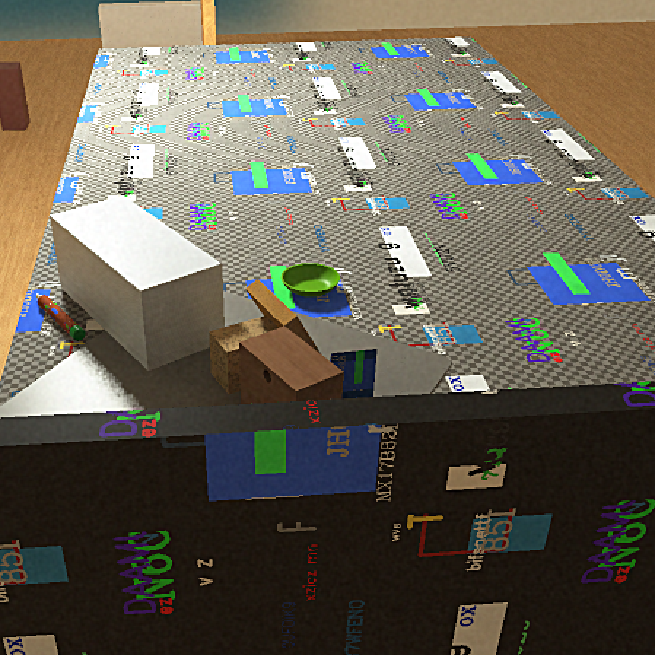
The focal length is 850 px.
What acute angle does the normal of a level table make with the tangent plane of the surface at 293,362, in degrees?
90°.
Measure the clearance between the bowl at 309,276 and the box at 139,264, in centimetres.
12.6 centimetres.
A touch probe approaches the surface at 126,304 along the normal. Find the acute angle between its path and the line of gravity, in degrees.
90°.
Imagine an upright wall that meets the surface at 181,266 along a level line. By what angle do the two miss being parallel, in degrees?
90°.
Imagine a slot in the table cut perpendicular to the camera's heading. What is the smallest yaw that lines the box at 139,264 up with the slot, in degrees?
51°.
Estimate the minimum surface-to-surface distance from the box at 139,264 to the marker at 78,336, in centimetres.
2.7 centimetres.
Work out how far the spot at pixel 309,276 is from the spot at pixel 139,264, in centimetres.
28.1 centimetres.
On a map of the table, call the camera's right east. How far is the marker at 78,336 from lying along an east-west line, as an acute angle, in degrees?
50°.
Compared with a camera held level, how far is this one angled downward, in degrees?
32°.
